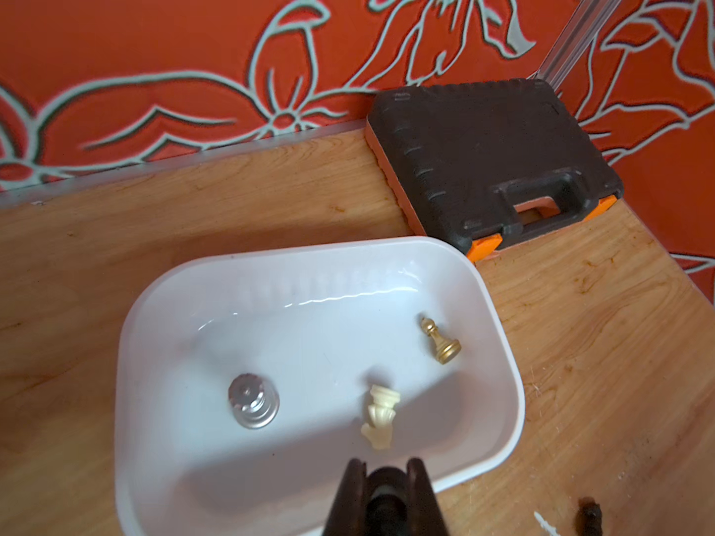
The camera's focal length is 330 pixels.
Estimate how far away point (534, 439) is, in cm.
29.6
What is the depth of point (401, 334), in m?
0.297
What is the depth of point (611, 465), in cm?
30.5
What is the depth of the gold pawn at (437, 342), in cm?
28.5
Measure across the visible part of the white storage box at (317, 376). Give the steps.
Physical size: about 24.5 cm
Edges: (114, 456), (494, 308)
Size in pixels = sqrt((494 - 114)^2 + (456 - 308)^2) = 408 px
